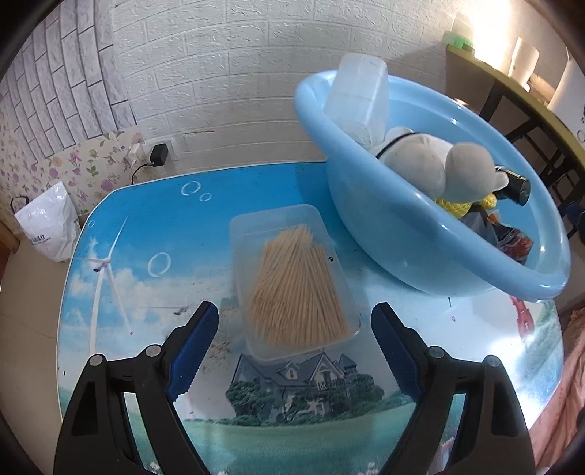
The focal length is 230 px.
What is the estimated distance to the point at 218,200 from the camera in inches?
7.63

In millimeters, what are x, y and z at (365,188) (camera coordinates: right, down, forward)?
(34, -26, 100)

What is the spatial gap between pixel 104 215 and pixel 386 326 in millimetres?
275

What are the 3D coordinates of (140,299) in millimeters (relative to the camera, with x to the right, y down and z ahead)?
(-117, 43, 139)

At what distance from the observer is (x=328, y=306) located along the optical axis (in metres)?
0.144

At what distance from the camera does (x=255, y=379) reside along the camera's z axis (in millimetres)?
118

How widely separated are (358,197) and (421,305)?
0.099m

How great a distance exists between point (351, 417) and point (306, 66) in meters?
0.671

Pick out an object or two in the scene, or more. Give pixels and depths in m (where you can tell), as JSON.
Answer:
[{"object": "white bag", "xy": [48, 227]}, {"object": "blue basin", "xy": [384, 234], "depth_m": 0.120}]

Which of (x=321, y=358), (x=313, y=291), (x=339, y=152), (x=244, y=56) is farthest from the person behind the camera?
(x=244, y=56)

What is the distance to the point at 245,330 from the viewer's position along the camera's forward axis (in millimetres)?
134

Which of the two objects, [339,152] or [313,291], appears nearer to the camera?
[339,152]

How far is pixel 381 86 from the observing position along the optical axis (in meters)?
0.126

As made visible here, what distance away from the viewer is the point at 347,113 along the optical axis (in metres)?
0.133

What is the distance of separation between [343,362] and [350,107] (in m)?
0.168

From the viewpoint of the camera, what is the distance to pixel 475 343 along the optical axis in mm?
129

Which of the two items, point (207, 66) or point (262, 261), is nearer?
point (262, 261)

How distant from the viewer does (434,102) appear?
208 millimetres
